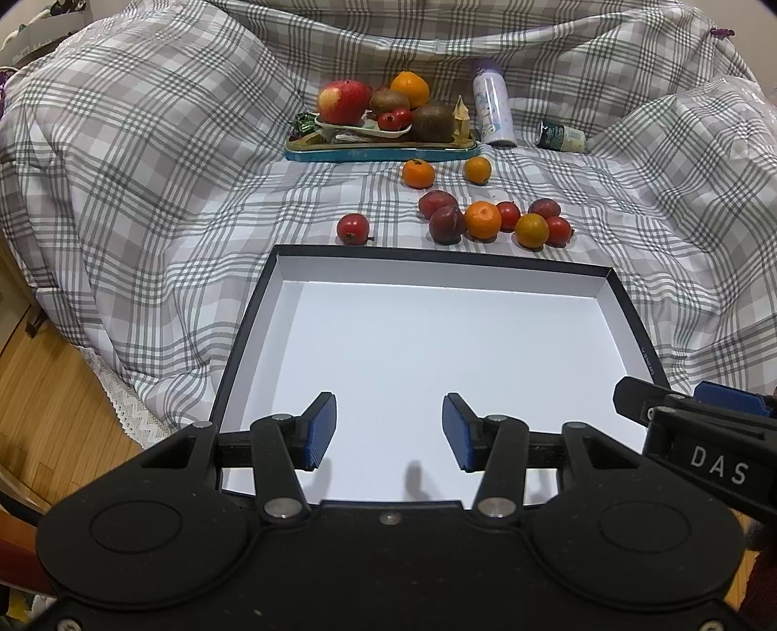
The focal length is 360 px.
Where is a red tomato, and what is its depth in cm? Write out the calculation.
Position in the image: (354, 226)
Endpoints: (336, 229), (369, 229)
Span in the image = 369 − 336 = 33 px
Actual span ≈ 3.4 cm
Depth = focal length × actual span ÷ span in the image = 360 × 3.4 ÷ 33 = 37.1 cm
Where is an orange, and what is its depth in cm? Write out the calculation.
Position in the image: (481, 218)
Endpoints: (464, 220), (501, 220)
Span in the image = 501 − 464 = 37 px
Actual span ≈ 4.1 cm
Depth = focal length × actual span ÷ span in the image = 360 × 4.1 ÷ 37 = 39.9 cm
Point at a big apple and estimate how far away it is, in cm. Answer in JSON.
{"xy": [344, 101], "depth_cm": 45.4}
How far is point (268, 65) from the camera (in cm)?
54.0
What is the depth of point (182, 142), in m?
0.39
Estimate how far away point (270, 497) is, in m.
0.06
